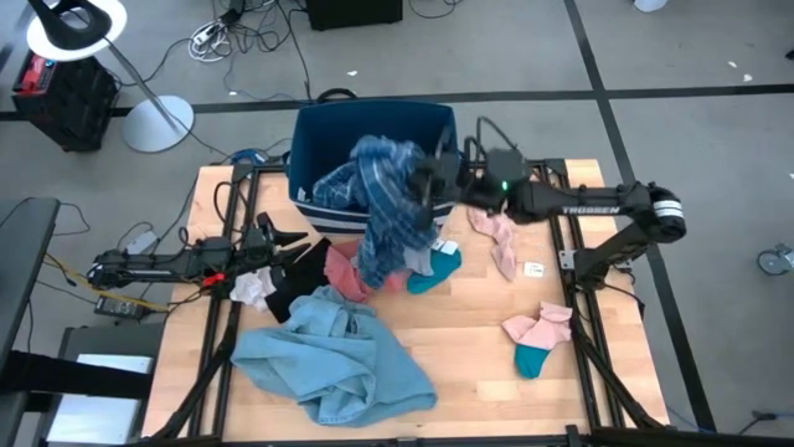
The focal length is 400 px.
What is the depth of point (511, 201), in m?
0.660
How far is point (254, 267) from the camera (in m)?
0.873
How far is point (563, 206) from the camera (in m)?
0.673
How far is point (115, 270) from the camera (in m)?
0.856
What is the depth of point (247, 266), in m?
0.864
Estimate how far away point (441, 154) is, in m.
0.706
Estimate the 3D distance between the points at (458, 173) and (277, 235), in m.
0.465
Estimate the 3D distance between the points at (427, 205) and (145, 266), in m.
0.641
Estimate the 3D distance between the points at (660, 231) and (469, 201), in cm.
32.4
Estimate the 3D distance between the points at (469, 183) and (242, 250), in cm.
51.9
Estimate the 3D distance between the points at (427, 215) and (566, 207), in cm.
24.0
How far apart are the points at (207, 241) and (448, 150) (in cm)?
51.2
